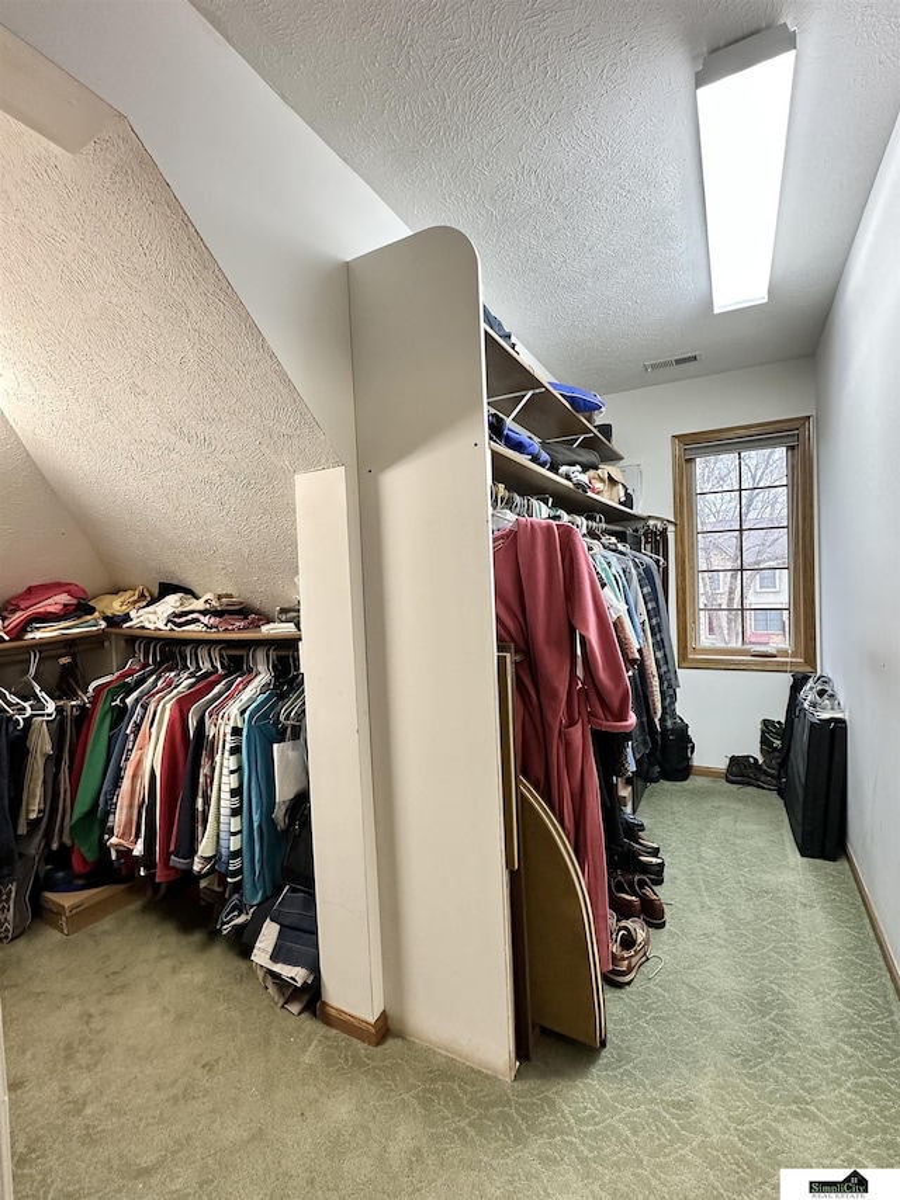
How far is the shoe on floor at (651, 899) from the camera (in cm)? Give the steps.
Edges: (642, 876), (657, 930)
True size ≈ 21.2 cm
Size in pixels = √((657 - 642)² + (930 - 876)²) = 56 px
Focal length ≈ 540 px
Depth = focal length · true size / size in pixels = 540 · 21.2 / 56 = 204.4 cm
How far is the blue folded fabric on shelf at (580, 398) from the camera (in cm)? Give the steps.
Edges: (551, 387), (604, 404)
True size ≈ 28.1 cm
Size in pixels = √((604 - 551)² + (404 - 387)²) = 56 px
Depth = focal length · true size / size in pixels = 540 · 28.1 / 56 = 271.0 cm
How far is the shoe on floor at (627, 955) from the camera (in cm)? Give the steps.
Edges: (632, 918), (624, 987)
True size ≈ 23.6 cm
Size in pixels = √((632 - 624)² + (987 - 918)²) = 69 px
Depth = focal length · true size / size in pixels = 540 · 23.6 / 69 = 184.7 cm
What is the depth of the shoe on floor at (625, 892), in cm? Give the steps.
Edges: (621, 874), (621, 918)
True size ≈ 16.9 cm
Size in pixels = 918 - 874 = 44 px
Depth = focal length · true size / size in pixels = 540 · 16.9 / 44 = 207.4 cm
